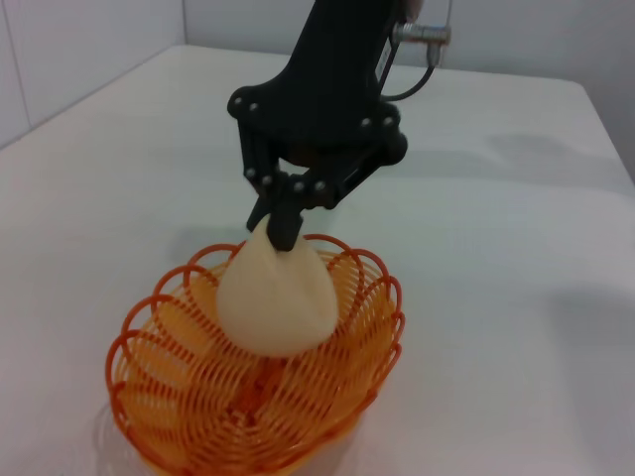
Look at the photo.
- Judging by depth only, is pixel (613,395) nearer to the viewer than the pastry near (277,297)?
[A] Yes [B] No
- [B] No
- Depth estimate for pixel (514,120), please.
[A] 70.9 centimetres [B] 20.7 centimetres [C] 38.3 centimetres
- [A] 70.9 centimetres
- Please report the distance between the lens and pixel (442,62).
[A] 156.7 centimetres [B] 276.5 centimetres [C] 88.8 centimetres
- [C] 88.8 centimetres
